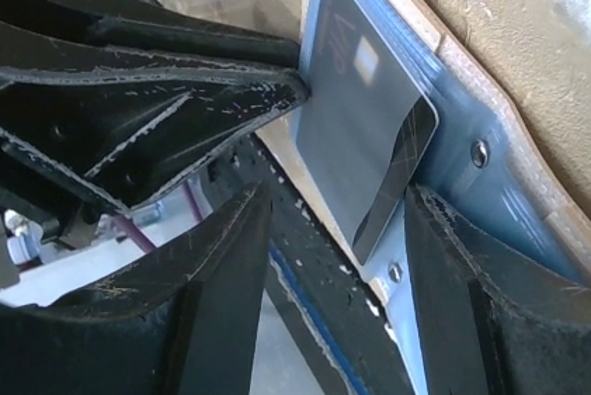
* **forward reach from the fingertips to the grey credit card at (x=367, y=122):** 1.4 cm
